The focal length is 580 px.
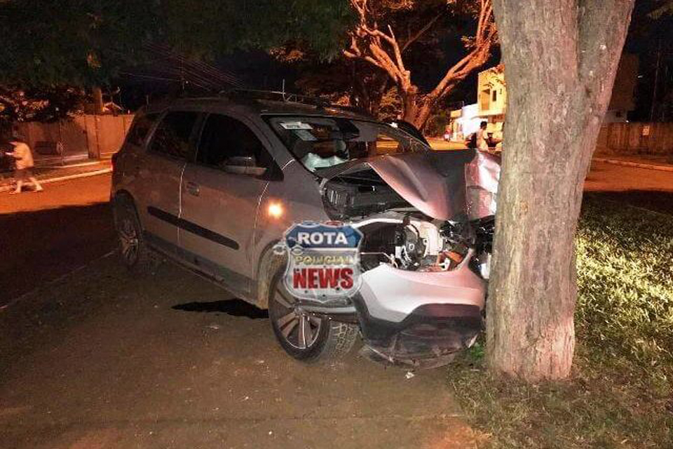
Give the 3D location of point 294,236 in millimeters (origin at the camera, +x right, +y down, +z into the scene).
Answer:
(-290, 80, 4059)

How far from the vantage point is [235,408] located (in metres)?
3.64

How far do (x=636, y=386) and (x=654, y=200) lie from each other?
10.6m

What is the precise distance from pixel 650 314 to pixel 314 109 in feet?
11.1

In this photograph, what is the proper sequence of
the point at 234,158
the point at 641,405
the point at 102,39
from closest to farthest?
the point at 641,405 → the point at 234,158 → the point at 102,39

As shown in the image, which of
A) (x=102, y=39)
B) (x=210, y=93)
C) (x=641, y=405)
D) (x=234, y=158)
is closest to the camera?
(x=641, y=405)

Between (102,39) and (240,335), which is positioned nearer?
(240,335)

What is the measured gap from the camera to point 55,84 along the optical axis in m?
7.29

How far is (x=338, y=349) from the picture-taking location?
417 centimetres

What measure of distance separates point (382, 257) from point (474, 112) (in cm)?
5604

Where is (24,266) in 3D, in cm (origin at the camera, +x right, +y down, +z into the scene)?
(-375, 51, 702)

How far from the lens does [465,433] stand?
3314 mm

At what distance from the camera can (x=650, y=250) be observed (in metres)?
6.84

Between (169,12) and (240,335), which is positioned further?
(169,12)

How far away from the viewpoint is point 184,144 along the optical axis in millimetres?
5500

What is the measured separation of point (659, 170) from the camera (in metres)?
21.9

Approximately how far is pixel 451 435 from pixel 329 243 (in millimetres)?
1395

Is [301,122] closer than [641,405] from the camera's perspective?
No

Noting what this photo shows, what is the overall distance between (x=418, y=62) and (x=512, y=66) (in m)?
32.9

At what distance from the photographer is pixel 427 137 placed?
207 ft

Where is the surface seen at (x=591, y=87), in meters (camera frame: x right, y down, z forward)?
(1.46, -0.79, 3.35)

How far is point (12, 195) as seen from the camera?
45.7 ft

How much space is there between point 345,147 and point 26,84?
4742 mm
